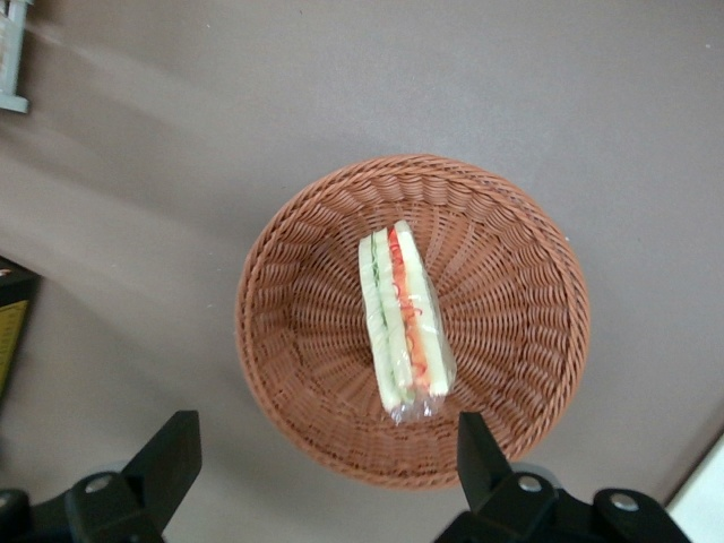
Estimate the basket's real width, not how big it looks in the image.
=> 11.4 inches
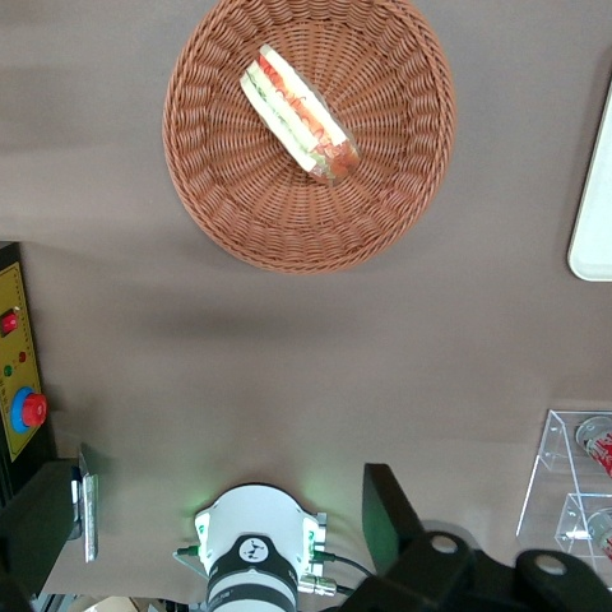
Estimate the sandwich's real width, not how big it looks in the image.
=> 2.0 inches
